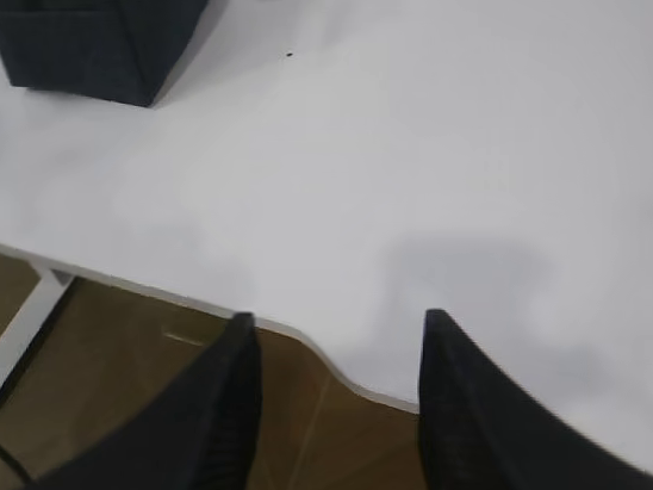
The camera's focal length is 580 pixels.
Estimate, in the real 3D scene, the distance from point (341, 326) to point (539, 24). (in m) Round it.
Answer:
About 0.35 meters.
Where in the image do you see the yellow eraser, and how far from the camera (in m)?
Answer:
Not visible.
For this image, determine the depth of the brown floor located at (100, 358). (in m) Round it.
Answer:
About 1.24 meters.
